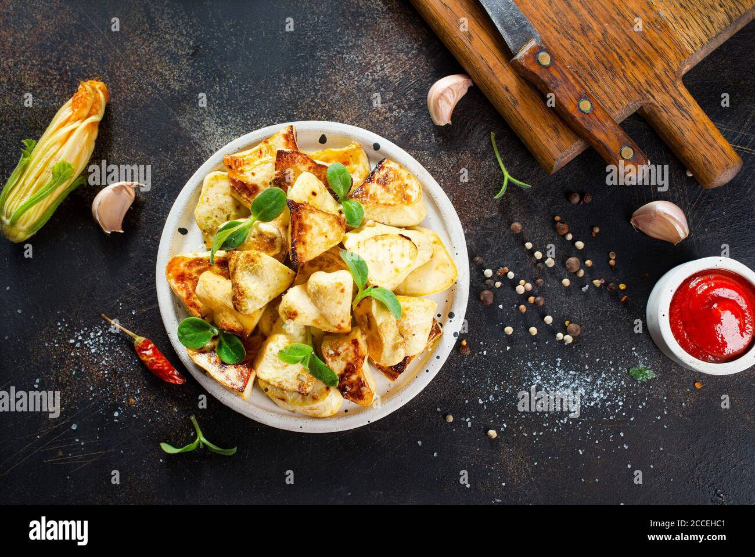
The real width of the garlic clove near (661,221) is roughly 2.6 cm.
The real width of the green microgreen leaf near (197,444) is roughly 2.0 cm.
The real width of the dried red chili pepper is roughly 1.3 cm.
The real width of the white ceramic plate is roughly 19.4 cm.
